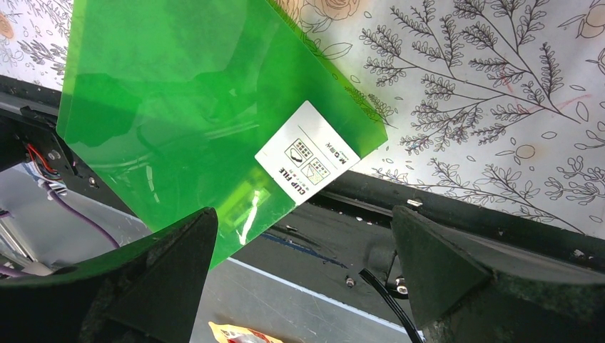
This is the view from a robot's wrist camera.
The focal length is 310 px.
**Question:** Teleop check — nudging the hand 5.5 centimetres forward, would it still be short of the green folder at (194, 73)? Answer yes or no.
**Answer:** Yes

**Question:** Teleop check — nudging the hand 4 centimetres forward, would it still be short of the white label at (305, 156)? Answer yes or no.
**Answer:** Yes

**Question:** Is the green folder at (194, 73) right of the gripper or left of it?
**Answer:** Left

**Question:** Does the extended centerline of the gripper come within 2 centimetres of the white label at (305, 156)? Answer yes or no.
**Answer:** No

